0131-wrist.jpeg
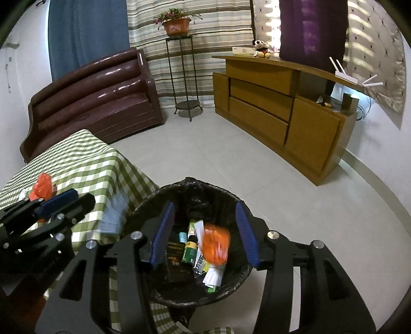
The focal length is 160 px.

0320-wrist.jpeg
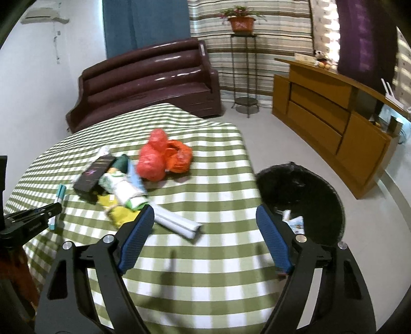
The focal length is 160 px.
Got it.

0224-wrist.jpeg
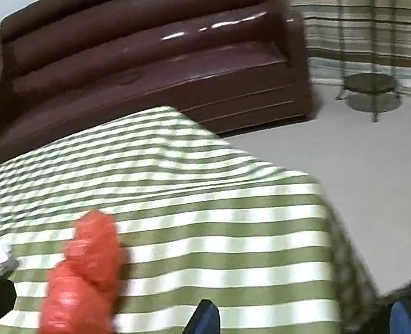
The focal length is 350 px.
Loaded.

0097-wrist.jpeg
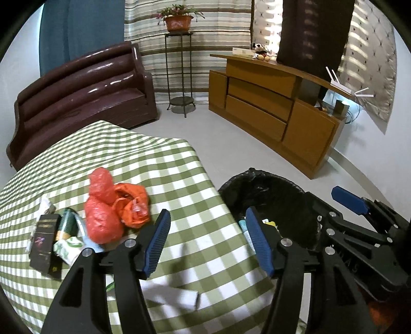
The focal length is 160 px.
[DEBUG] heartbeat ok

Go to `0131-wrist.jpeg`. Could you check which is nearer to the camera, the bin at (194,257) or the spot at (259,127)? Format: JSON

{"answer": "bin at (194,257)"}

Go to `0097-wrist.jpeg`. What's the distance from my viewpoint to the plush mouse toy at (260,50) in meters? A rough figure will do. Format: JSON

{"answer_m": 1.1}

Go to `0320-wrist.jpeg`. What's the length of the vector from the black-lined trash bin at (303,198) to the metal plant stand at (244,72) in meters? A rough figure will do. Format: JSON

{"answer_m": 1.8}

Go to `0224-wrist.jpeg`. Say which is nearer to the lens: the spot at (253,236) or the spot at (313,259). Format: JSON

{"answer": "spot at (313,259)"}

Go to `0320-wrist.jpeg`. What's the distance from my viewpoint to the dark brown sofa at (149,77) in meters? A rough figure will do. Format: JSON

{"answer_m": 1.7}

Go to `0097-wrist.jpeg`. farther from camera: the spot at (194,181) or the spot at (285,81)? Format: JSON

{"answer": "spot at (285,81)"}

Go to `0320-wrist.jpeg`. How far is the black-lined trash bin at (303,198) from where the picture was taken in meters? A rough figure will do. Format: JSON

{"answer_m": 0.3}

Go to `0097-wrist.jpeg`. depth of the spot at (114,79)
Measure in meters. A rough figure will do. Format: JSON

{"answer_m": 1.4}

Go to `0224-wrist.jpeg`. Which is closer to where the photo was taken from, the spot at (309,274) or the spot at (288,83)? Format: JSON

{"answer": "spot at (309,274)"}

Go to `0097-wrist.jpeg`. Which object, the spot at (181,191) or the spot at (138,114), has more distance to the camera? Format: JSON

{"answer": "spot at (138,114)"}

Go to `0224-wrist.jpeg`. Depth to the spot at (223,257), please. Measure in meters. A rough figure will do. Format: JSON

{"answer_m": 0.2}

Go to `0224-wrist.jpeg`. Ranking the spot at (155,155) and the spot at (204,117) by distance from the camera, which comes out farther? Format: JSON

{"answer": "spot at (204,117)"}

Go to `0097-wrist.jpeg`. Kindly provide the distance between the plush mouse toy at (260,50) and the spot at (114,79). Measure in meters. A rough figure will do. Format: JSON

{"answer_m": 1.6}

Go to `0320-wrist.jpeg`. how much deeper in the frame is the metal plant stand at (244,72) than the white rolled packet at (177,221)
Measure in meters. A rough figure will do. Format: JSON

{"answer_m": 1.5}

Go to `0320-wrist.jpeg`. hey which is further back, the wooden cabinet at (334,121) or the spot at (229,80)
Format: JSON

{"answer": "spot at (229,80)"}

